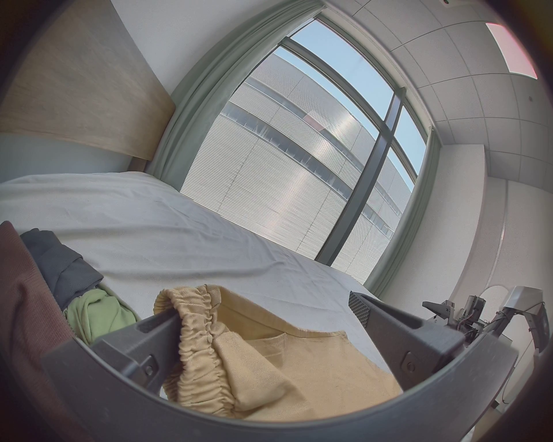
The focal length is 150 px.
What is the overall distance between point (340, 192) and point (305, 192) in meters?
0.389

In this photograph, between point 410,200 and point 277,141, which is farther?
point 410,200

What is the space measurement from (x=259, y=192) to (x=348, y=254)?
42.13 inches

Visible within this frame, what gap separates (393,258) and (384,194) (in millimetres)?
772

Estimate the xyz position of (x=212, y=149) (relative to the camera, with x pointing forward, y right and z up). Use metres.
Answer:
(0.939, -0.443, 0.507)

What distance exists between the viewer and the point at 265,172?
109.4 cm

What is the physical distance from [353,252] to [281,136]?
1319 millimetres

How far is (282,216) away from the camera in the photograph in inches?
47.87

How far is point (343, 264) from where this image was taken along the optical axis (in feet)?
4.692

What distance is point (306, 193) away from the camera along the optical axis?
1.242 metres

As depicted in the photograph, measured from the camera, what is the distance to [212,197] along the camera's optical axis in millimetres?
1004

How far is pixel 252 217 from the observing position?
44.68 inches

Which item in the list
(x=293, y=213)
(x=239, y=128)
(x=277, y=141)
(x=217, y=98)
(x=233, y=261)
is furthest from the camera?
(x=293, y=213)

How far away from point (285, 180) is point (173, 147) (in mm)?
827

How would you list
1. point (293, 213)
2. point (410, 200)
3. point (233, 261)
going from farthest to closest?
point (410, 200), point (293, 213), point (233, 261)

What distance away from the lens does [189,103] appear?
677 mm

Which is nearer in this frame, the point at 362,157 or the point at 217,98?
the point at 217,98

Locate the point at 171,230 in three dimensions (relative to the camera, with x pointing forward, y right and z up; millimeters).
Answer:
(383, -308, -28)

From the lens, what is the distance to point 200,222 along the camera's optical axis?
1.932 ft

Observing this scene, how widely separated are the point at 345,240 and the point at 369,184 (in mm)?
586

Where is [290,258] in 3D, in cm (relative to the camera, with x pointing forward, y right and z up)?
(85.3, 8.2, -21.5)

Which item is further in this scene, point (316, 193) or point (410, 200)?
point (410, 200)

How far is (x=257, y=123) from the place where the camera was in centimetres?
99.9
